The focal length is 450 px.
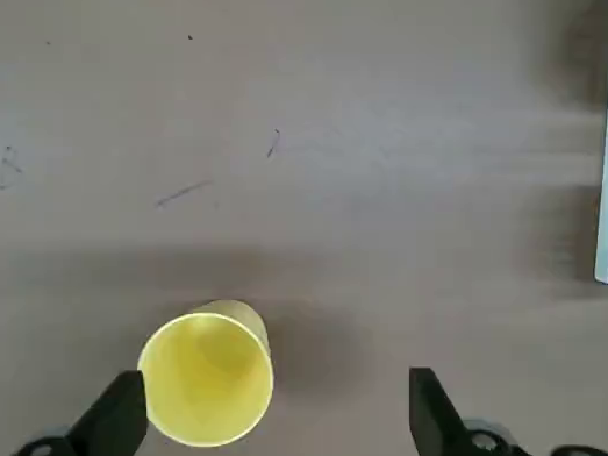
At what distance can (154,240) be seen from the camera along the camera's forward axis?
32.8 cm

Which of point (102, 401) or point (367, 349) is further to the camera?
point (367, 349)

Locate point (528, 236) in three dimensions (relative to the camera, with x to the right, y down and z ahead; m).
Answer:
(0.164, 0.006, 0.327)

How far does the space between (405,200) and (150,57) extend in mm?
211

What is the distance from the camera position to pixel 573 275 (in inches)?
12.94

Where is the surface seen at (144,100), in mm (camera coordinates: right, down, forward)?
(-115, -92, 322)

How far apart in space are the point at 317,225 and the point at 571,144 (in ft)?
0.635

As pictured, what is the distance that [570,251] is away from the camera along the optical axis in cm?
32.8

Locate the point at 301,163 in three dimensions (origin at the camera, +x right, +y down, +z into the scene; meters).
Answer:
(-0.002, -0.047, 0.324)

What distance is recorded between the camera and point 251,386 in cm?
29.2

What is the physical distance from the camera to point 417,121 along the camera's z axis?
32.2 cm

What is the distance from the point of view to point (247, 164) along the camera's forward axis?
0.325 meters

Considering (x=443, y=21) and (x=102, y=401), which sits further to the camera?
(x=443, y=21)

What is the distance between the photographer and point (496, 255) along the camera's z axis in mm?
328

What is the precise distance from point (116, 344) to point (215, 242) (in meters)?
0.106

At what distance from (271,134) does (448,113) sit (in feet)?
0.422

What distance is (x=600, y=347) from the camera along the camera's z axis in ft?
1.089

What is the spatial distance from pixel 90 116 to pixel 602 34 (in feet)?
1.232

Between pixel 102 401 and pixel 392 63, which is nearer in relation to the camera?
pixel 102 401

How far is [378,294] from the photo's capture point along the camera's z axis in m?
0.330

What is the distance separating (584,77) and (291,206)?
232 mm
